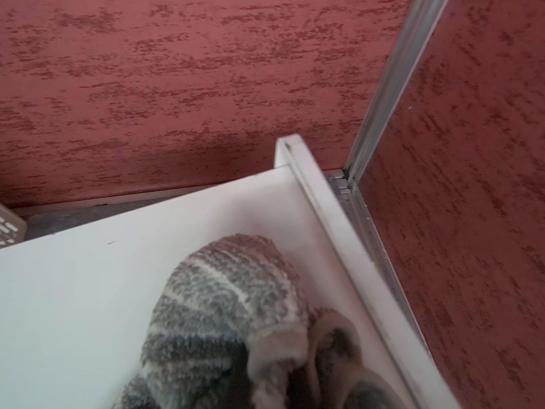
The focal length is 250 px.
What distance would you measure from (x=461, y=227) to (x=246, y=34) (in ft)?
1.331

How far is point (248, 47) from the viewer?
378 mm

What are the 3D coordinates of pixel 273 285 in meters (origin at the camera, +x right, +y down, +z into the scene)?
(0.000, 0.022, 0.076)

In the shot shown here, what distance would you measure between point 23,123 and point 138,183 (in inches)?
8.20

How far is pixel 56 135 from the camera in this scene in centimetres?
42.6

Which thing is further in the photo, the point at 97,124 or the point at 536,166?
the point at 97,124

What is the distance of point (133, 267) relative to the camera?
125 mm

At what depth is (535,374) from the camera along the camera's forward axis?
0.305m

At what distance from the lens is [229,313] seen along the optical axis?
0.256 ft

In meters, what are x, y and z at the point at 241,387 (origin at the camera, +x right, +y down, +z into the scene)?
(-0.008, 0.046, 0.068)

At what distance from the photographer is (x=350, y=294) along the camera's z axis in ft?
0.363

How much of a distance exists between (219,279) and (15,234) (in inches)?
23.85

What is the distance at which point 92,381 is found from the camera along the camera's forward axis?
100 mm

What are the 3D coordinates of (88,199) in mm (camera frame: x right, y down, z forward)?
(-423, -11, 565)

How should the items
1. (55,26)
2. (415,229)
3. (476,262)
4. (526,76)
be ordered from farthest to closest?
(415,229), (476,262), (55,26), (526,76)

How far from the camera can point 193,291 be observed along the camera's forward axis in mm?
84

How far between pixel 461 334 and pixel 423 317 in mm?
84

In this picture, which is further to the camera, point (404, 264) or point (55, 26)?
point (404, 264)

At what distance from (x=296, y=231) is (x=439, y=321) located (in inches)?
17.57

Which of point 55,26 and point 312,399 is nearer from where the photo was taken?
point 312,399

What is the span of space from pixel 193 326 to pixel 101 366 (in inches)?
2.21

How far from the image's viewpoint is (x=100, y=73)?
0.363m

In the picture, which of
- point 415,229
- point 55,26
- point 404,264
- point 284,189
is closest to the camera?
point 284,189
